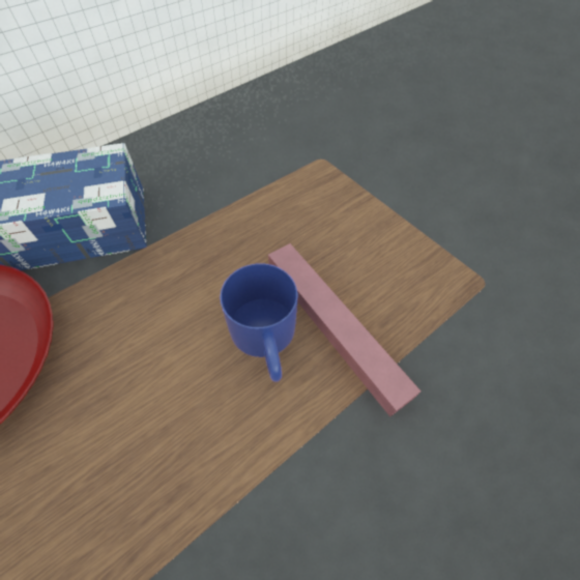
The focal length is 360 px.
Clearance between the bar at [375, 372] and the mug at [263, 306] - 14 mm
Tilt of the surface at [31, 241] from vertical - 0 deg
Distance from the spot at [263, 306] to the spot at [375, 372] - 136 mm
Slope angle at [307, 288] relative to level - 0 deg
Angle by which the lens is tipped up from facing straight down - 33 deg
